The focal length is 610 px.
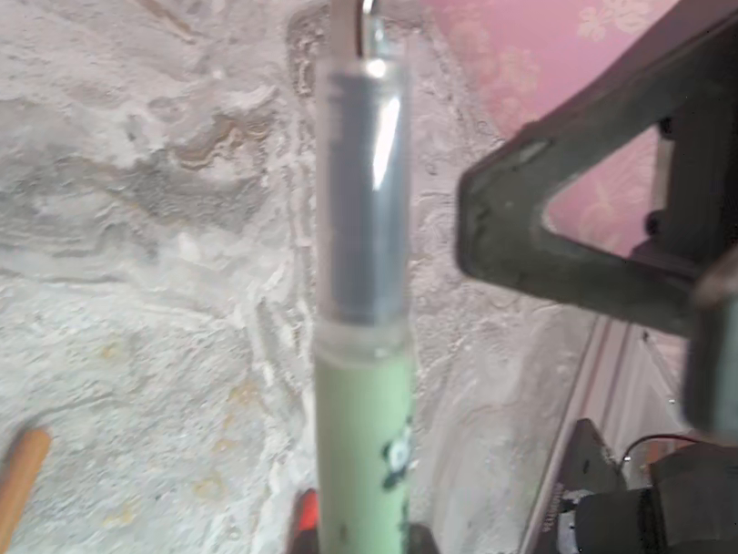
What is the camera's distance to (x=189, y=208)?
328 mm

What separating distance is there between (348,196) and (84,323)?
24.5 centimetres

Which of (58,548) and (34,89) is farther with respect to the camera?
(34,89)

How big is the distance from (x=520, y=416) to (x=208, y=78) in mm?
327

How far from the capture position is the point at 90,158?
29.5cm

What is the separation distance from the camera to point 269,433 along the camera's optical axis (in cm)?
32.4

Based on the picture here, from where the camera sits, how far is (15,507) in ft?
0.755

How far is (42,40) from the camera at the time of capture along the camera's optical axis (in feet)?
0.963

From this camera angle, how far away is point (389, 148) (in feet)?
0.199

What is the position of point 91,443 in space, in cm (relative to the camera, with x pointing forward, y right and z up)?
(26.2, -11.5, -6.3)

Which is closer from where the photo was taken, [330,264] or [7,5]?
[330,264]

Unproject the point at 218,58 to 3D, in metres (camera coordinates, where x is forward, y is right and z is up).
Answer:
(0.375, -0.095, 0.130)

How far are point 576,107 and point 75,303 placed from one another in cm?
24.2

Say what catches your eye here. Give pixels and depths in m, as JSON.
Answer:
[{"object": "pale green pen", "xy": [363, 428], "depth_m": 0.069}]

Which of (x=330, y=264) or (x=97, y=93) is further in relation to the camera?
(x=97, y=93)

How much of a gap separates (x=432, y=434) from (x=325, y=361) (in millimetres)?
357

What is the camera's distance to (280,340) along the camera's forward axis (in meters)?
0.345

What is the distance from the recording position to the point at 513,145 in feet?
0.304
